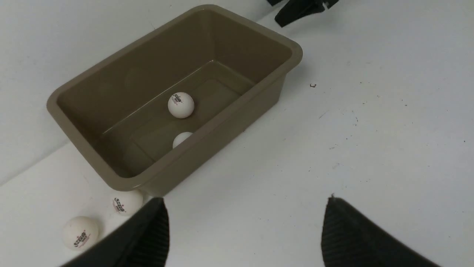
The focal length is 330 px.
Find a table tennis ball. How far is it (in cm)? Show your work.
Pixel: (180, 102)
Opposite edges: (167, 105), (194, 105)
Size in pixels = 194 - 167 = 27 px
Physical size ≈ 4.0 cm
Distance from the camera = focal length × physical size / size in pixels = 330 × 4.0 / 27 = 48.9 cm
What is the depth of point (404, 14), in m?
0.697
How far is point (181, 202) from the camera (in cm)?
43.1
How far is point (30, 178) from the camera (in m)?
0.508
